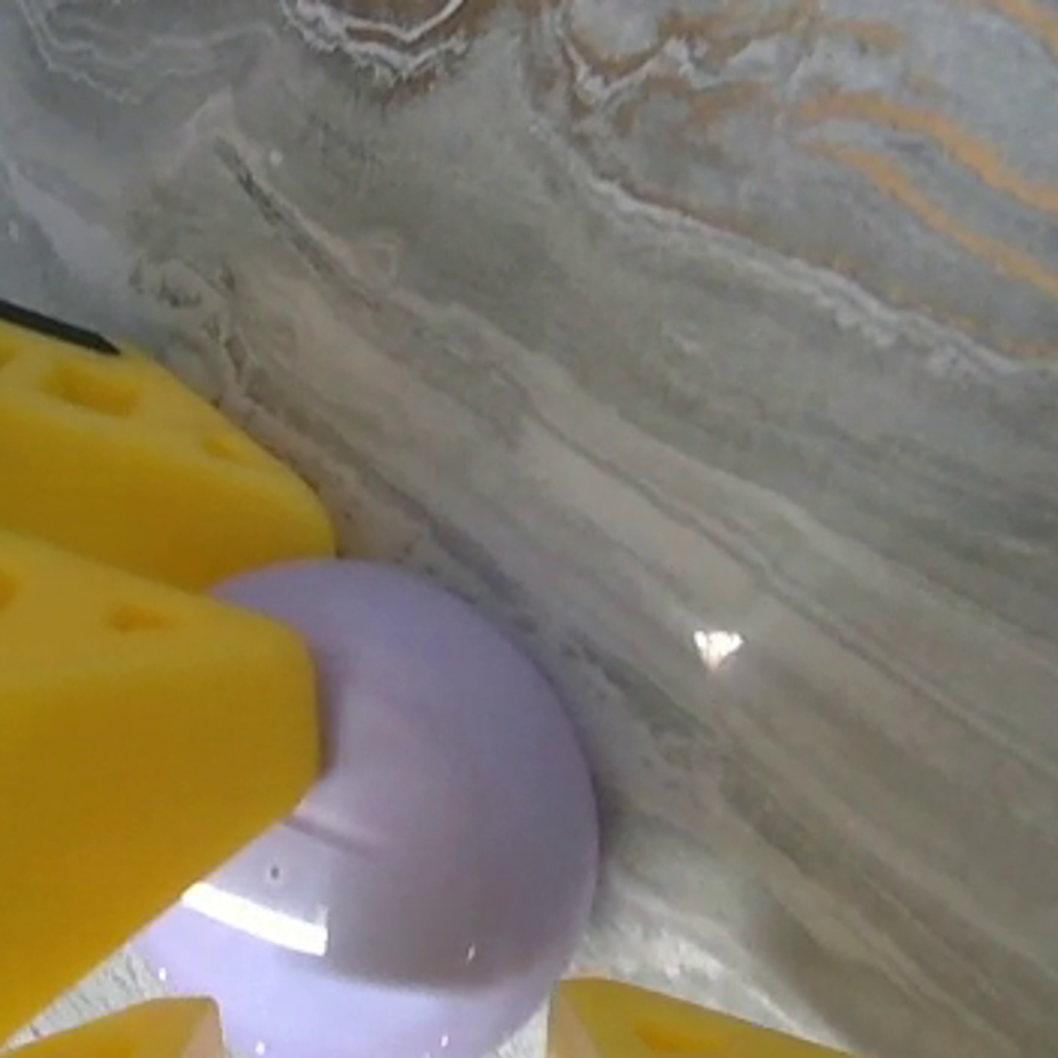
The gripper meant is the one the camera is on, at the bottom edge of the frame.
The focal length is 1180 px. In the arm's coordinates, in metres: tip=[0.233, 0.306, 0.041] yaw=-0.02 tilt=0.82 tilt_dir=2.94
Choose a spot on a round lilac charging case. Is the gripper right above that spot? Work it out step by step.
Round lilac charging case: at (413, 837)
Going straight down, the gripper lands at: (438, 1005)
Gap right in the image ≈ -0.004 m
Gap up in the image ≈ 0.014 m
Image right, in the arm's axes = (cos(yaw), sin(yaw)) = (cos(-0.02), sin(-0.02)) = (1.000, -0.020)
Image up, in the arm's axes = (-sin(yaw), cos(yaw)) = (0.020, 1.000)
Move = gap right * image right + gap up * image up = -0.004 * (1.000, -0.020) + 0.014 * (0.020, 1.000) = (-0.004, 0.014) m
Target = tip + move = (0.233, 0.306) + (-0.004, 0.014) = (0.229, 0.320) m
Length of the move = sqrt((-0.004)^2 + 0.014^2) = 0.015 m
Lined up (within 0.02 m)? 0.015 < 0.02, so yes
